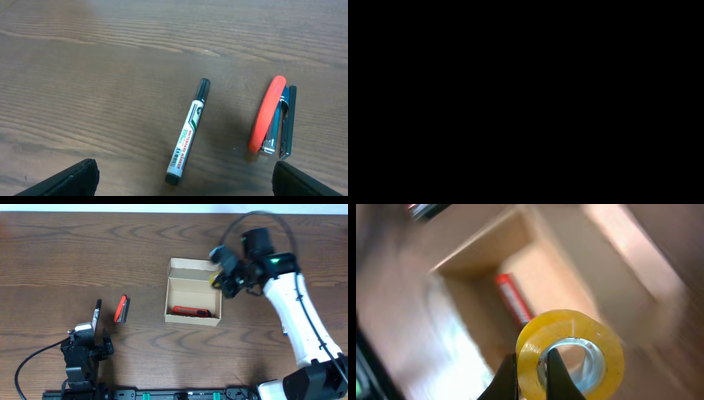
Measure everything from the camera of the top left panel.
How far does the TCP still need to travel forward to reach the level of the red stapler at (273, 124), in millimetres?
Close to 105 millimetres.

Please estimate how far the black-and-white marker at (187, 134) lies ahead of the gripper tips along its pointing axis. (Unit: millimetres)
About 102 millimetres, forward only.

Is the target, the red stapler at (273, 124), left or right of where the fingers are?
Pretty sure it's right.

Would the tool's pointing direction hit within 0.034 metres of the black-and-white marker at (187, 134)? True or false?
false

